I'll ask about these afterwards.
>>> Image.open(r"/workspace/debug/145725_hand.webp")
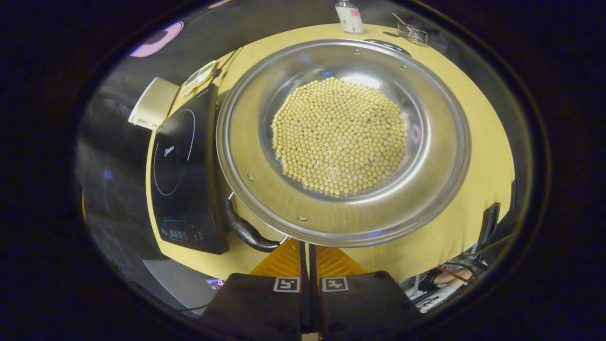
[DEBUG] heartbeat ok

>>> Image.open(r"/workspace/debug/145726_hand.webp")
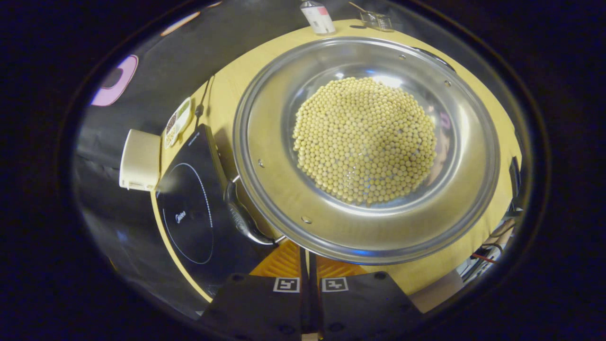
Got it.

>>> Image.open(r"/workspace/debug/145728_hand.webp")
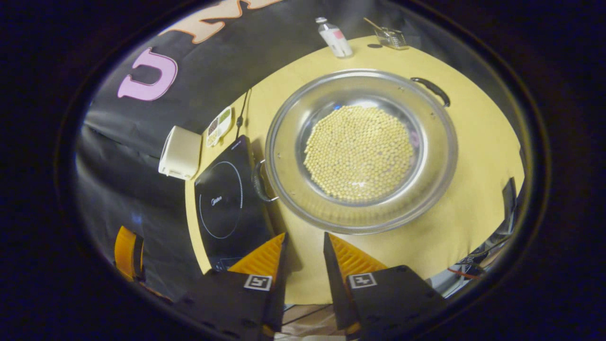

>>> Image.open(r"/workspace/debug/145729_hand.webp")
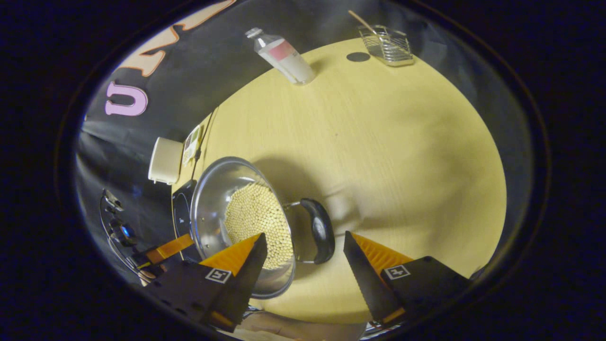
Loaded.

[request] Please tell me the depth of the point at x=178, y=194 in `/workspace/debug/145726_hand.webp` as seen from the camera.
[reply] 21.0cm
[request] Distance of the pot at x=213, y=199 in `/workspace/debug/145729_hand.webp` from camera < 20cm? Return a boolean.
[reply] False
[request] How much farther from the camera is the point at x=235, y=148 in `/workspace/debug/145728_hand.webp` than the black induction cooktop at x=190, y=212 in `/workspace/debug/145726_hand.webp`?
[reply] 14.6cm
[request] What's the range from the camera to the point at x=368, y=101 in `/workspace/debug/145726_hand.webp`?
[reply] 16.0cm
